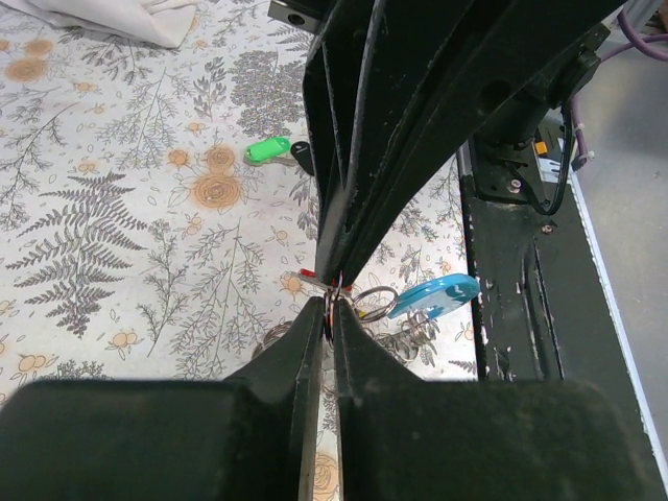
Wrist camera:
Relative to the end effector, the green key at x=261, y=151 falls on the left.
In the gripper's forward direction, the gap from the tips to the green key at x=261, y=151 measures 9.9 inches.
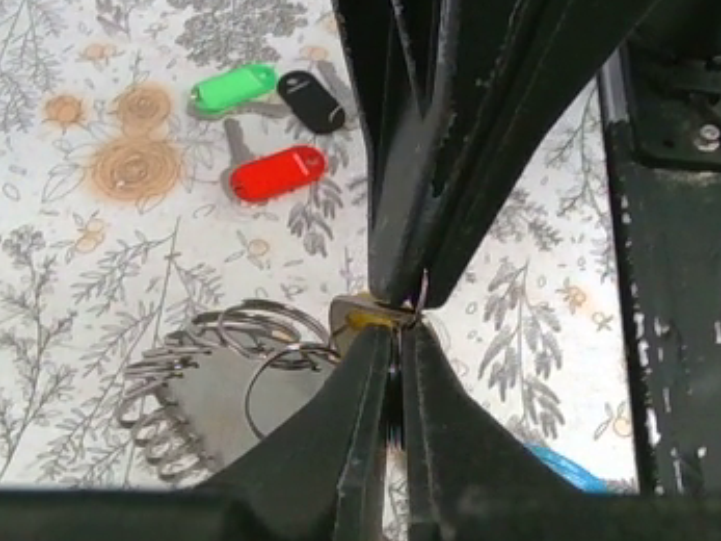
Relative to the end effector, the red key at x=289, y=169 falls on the left.
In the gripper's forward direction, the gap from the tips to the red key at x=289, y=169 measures 7.7 inches.
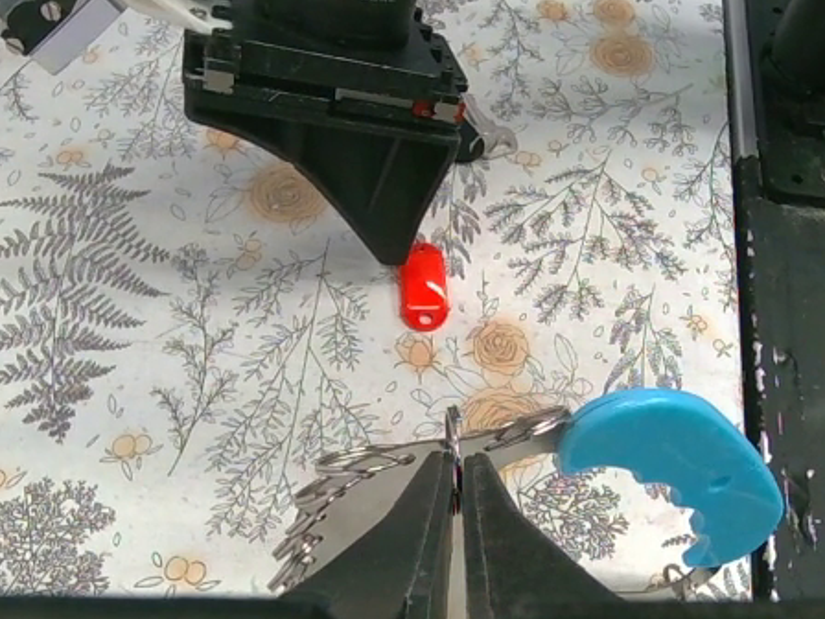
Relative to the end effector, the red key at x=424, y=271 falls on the left.
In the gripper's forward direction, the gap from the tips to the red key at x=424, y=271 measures 6.8 inches.
